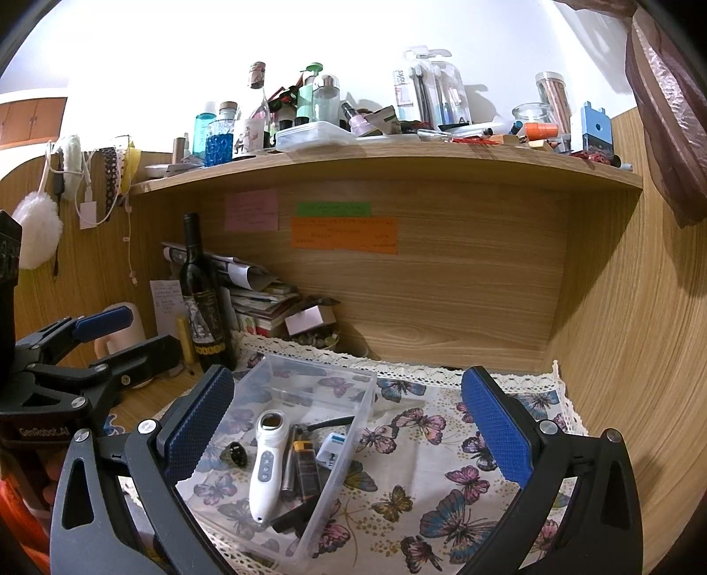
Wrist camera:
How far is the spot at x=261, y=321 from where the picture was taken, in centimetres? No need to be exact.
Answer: 47 centimetres
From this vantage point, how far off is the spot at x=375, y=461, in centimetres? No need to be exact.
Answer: 28 centimetres
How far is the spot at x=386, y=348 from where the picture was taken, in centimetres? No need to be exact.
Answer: 53 centimetres
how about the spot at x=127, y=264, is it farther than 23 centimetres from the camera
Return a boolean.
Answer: true
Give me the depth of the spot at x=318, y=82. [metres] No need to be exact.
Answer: 0.32 metres
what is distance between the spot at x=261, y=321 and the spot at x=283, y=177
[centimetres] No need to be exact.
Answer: 25 centimetres
